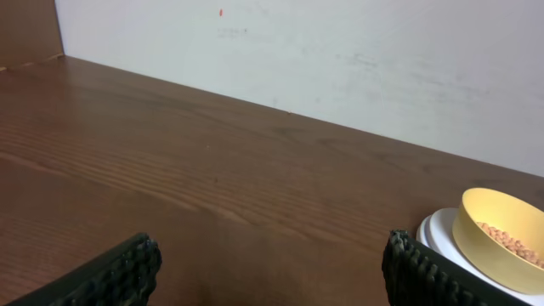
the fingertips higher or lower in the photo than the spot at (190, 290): Higher.
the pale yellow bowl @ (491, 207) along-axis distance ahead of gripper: 0.201 m.
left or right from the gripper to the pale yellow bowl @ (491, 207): Right.
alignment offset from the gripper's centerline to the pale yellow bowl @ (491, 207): Right by 0.265 m and down by 0.135 m.
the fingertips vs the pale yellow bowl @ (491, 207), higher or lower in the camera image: Lower.
